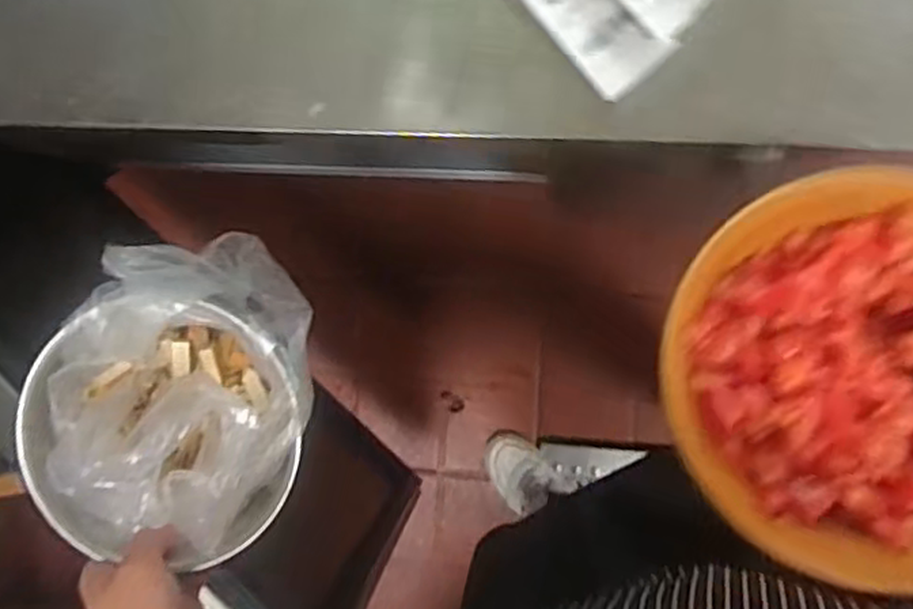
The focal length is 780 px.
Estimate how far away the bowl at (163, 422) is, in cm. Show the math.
Edges: (182, 247), (182, 572)
Physical size ≈ 19.0 cm
Apparent size = 572 − 247 = 325 px
Depth = focal length × physical size ÷ apparent size = 780 × 19.0 ÷ 325 = 45.6 cm
